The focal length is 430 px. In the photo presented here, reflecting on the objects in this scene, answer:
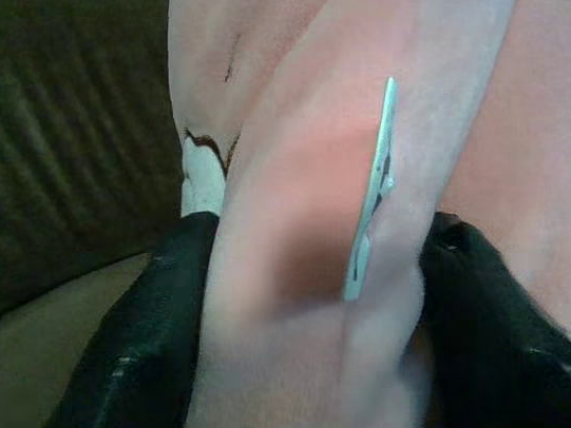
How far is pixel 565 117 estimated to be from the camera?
9.6 centimetres

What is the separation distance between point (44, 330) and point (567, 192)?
59.4cm

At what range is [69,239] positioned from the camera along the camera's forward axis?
54.9 cm

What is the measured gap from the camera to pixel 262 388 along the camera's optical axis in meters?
0.066

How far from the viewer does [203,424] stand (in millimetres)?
65

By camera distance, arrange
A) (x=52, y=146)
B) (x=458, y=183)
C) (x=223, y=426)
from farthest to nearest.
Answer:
(x=52, y=146) > (x=458, y=183) > (x=223, y=426)

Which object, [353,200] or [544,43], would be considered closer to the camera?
[353,200]

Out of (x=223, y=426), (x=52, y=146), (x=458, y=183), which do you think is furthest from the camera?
(x=52, y=146)

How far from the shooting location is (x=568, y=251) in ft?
0.294

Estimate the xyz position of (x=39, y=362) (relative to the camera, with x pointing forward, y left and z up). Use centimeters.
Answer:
(50.6, 29.1, -17.5)

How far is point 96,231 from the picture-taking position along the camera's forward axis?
0.561 m

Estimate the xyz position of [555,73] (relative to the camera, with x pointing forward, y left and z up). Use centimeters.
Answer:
(9.5, -6.0, 3.1)

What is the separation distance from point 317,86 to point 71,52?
19.43 inches

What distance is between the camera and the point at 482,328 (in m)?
0.070

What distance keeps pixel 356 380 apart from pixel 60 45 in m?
0.518

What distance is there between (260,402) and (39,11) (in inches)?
21.01

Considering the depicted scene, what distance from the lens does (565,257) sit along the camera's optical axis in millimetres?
90

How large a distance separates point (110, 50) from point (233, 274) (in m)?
0.491

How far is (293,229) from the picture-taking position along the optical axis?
0.068 meters

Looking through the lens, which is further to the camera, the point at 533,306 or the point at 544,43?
the point at 544,43

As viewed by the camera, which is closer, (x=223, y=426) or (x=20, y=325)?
(x=223, y=426)

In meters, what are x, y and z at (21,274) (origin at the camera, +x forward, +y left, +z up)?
(0.543, 0.337, -0.077)
